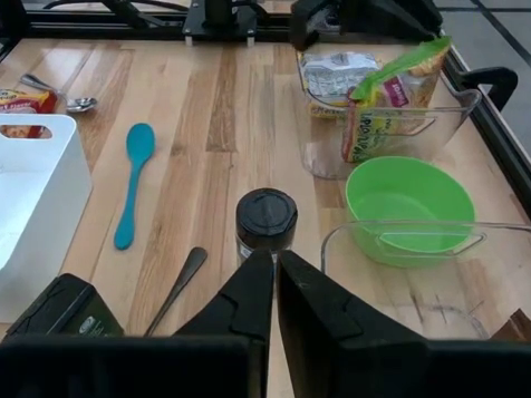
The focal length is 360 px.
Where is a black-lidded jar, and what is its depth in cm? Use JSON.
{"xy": [267, 211], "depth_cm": 25.8}
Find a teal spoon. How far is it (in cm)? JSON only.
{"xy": [141, 135], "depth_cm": 45.5}
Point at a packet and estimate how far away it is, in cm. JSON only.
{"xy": [398, 88], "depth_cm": 33.4}
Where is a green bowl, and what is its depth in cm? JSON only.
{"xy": [398, 188], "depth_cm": 39.6}
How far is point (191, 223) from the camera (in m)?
0.38
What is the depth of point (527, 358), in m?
0.03
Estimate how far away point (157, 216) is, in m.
0.39
